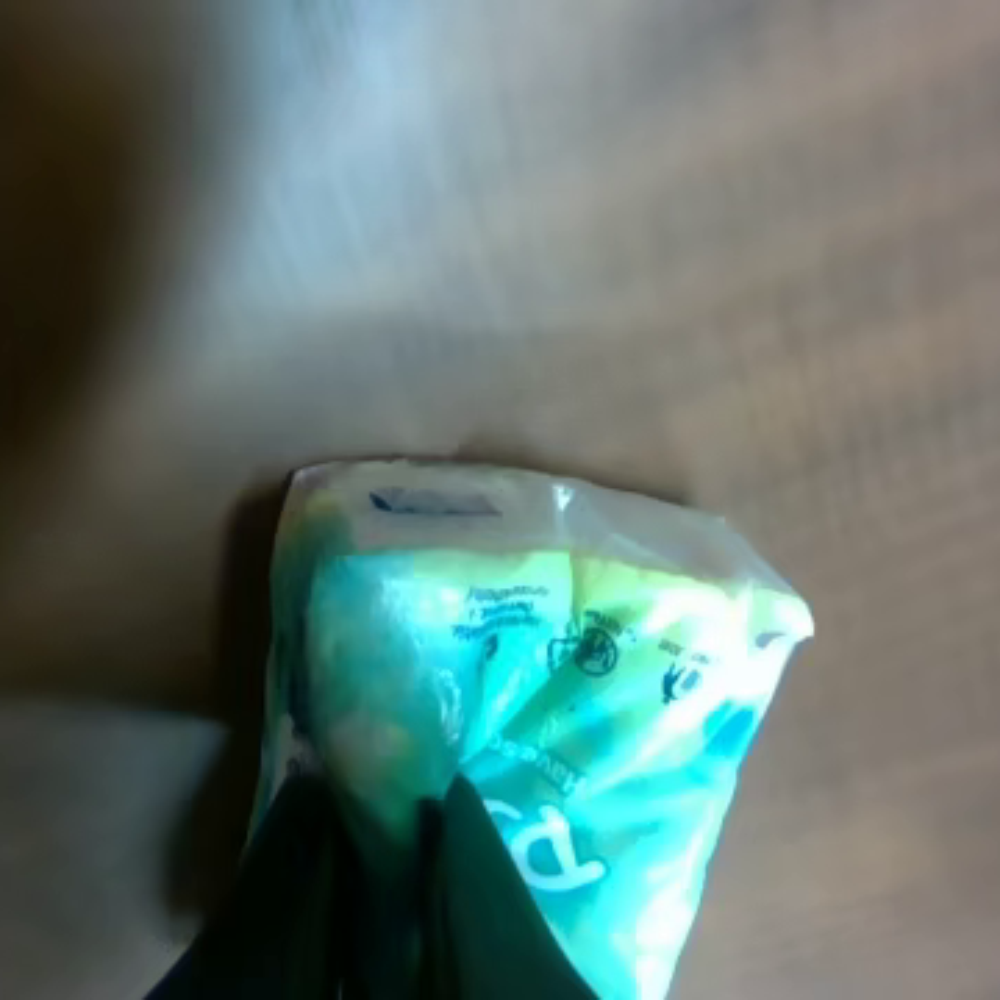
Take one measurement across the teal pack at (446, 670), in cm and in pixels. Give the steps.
Physical size ≈ 5.3 cm
Opposite edges: (273, 600), (734, 787)
Size in pixels = √((734 − 273)² + (787 − 600)²) = 497 px
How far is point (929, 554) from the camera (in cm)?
12.5
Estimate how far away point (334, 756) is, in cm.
8.0
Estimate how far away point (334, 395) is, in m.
0.091
